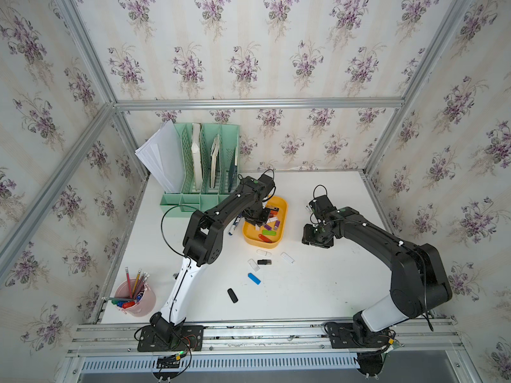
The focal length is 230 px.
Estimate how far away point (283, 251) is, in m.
0.932
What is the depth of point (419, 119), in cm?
92.7
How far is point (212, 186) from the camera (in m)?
1.144
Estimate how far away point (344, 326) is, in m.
0.749
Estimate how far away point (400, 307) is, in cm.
48.2
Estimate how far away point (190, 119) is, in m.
1.044
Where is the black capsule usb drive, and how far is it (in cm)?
(234, 298), 82.7 cm
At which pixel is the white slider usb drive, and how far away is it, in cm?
(247, 285), 86.0 cm
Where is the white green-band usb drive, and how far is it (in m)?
(267, 253), 0.932 m
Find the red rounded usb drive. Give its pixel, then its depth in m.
(261, 236), 0.984 m
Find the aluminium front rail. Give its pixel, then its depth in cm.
(431, 334), 77.3 cm
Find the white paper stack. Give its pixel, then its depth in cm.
(163, 154), 96.5 cm
